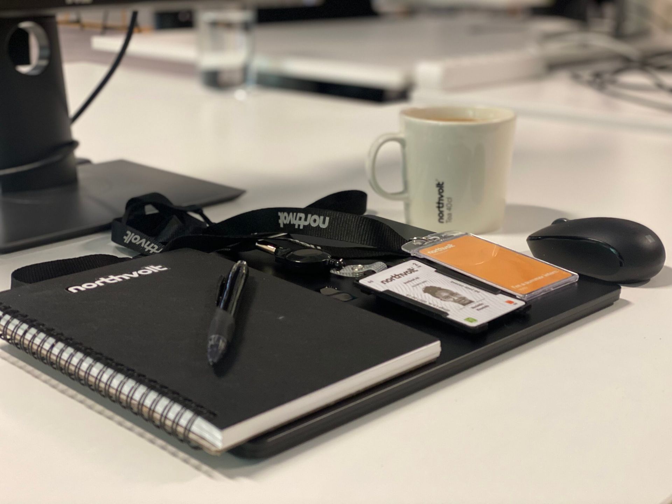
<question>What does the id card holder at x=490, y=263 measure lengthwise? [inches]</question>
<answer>roughly 4.4 inches</answer>
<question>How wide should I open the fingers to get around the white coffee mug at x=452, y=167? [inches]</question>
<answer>roughly 4.1 inches</answer>
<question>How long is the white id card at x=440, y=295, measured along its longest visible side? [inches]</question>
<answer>roughly 3.9 inches</answer>
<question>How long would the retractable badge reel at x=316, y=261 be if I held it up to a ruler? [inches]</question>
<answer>roughly 3.3 inches</answer>
